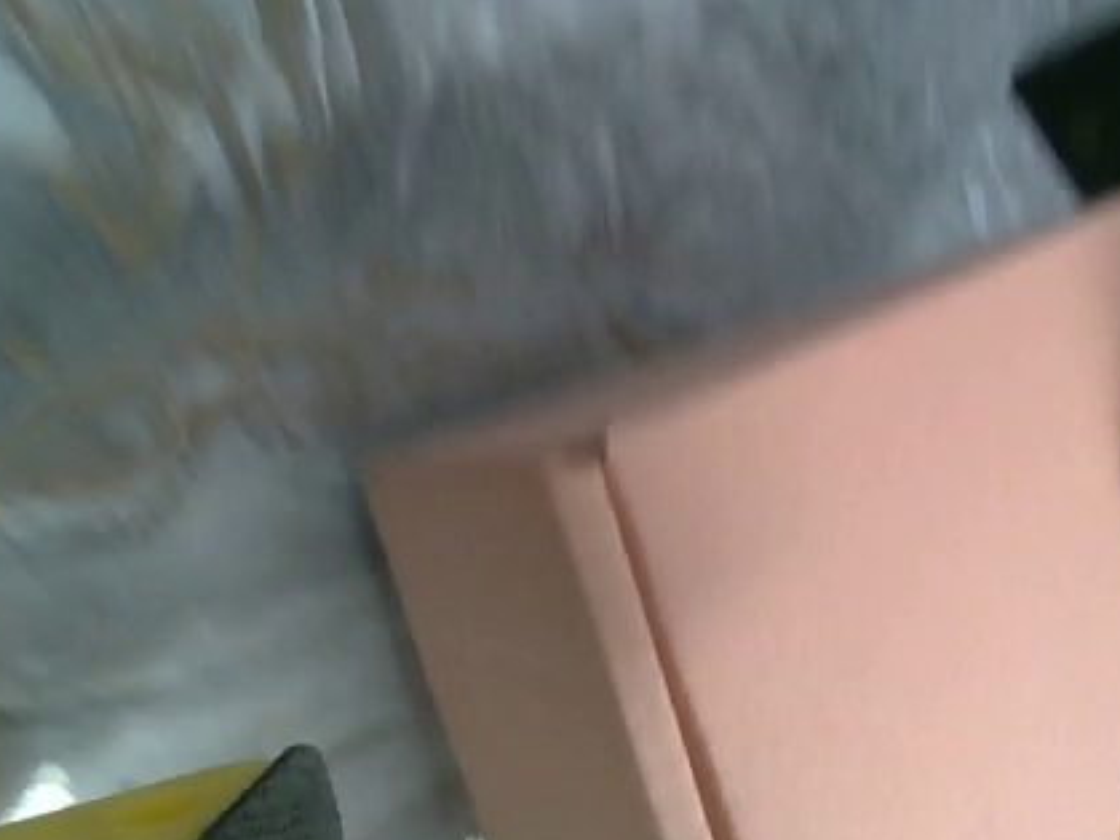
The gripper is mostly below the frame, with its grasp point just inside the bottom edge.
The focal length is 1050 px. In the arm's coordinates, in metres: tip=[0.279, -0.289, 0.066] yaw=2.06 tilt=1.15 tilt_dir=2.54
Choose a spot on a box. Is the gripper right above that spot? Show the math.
Box: at (904, 587)
Where the gripper would land: (273, 733)
Error right in the image ≈ 0.047 m
Error up in the image ≈ 0.014 m
Image right, in the arm's axes = (cos(yaw), sin(yaw)) = (cos(2.06), sin(2.06)) = (-0.470, 0.883)
Image up, in the arm's axes = (-sin(yaw), cos(yaw)) = (-0.883, -0.470)
Move = error right × image right + error up × image up = 0.047 × (-0.470, 0.883) + 0.014 × (-0.883, -0.470) = (-0.034, 0.035) m
New position = tip + move = (0.279, -0.289) + (-0.034, 0.035) = (0.245, -0.254) m
Length of the move = √((-0.034)² + 0.035²) = 0.049 m
Lined up (within 0.02 m)? 0.049 ≥ 0.02, so no
